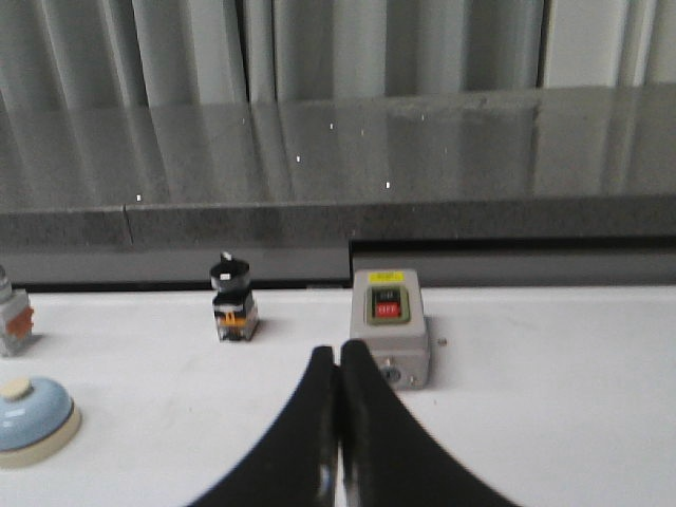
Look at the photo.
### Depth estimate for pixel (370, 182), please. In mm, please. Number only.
553

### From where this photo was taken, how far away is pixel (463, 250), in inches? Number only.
20.5

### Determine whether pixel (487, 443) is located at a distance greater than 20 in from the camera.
No.

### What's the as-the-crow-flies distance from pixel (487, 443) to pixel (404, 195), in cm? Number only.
24.1

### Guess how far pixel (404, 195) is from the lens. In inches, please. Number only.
19.9

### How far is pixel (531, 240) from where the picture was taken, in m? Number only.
0.507

